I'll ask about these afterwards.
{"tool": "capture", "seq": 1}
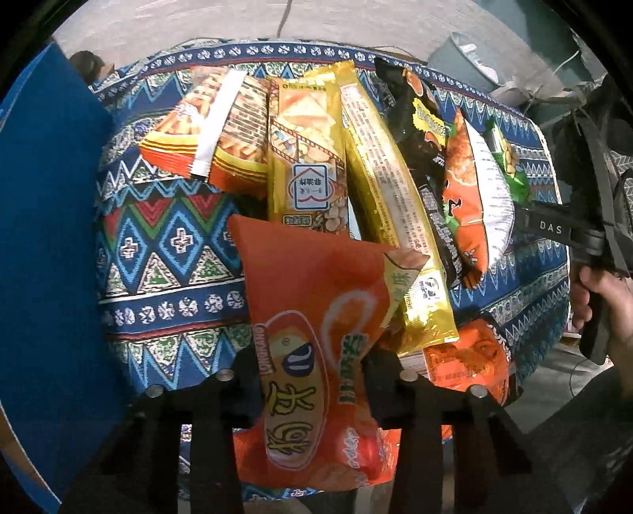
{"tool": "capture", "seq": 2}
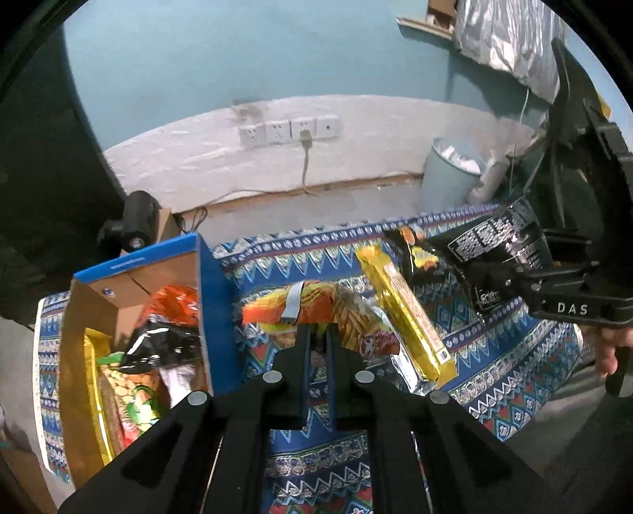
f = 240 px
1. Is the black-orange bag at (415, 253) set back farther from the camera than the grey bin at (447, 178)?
No.
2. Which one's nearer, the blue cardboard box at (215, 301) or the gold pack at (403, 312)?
The blue cardboard box.
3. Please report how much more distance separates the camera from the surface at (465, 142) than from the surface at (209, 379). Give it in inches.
About 28.2 inches.
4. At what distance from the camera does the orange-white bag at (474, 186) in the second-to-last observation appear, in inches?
About 6.2 inches.
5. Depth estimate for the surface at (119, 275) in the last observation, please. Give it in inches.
About 9.6 inches.
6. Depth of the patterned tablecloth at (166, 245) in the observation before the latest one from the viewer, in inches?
About 5.0 inches.
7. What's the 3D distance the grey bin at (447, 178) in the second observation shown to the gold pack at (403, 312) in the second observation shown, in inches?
About 27.7 inches.
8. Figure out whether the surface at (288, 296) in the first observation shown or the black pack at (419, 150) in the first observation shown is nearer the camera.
The surface at (288, 296) in the first observation shown.
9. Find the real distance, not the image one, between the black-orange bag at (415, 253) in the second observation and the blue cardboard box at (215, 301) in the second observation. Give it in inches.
About 10.4 inches.
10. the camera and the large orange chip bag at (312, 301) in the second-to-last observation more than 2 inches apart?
Yes.
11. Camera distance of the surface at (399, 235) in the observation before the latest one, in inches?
About 4.8 inches.
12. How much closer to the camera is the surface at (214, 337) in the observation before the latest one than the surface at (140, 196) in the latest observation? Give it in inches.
21.7 inches.
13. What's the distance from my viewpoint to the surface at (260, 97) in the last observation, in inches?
About 23.3 inches.
